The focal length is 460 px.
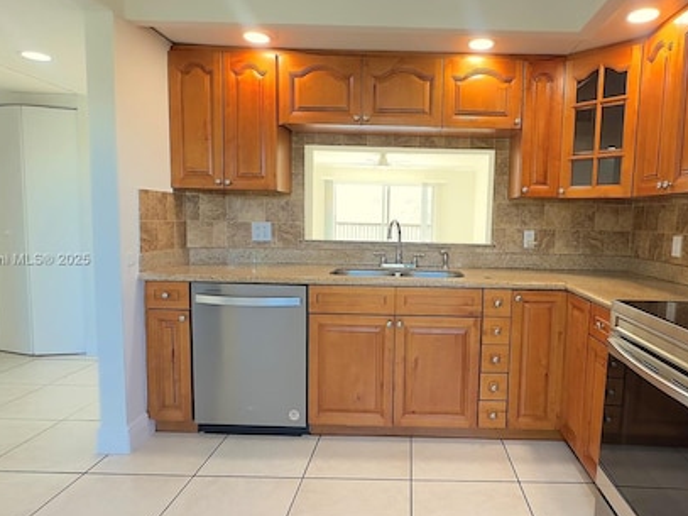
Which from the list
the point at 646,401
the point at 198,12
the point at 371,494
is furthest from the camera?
the point at 198,12

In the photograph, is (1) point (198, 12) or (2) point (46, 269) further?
(2) point (46, 269)

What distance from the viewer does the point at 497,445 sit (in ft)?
7.84

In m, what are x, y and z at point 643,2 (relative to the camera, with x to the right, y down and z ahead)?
(1.27, -1.08, 1.78)

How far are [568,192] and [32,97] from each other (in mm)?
4090

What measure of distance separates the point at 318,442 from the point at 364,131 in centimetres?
183

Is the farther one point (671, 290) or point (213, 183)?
point (213, 183)

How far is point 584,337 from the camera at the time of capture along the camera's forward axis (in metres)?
2.04

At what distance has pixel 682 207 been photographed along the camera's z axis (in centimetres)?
223

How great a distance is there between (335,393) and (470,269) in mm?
1131

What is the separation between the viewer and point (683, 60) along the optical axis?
176 cm

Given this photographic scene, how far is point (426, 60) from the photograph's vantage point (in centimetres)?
254

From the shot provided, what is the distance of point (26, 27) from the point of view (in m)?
2.63

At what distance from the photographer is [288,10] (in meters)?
2.33

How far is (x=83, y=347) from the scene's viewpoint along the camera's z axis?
4.24 meters

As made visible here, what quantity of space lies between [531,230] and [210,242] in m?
2.08

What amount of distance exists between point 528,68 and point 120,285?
2.43 m

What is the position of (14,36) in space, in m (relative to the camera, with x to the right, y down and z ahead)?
(-1.72, -1.18, 2.77)

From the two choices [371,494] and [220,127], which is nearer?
[371,494]

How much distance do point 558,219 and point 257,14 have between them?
2.08 m

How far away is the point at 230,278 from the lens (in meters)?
2.53

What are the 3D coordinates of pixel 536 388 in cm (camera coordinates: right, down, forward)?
(104, 70, 234)

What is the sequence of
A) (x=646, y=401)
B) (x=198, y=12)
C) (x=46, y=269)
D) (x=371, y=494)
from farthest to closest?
(x=46, y=269) → (x=198, y=12) → (x=371, y=494) → (x=646, y=401)
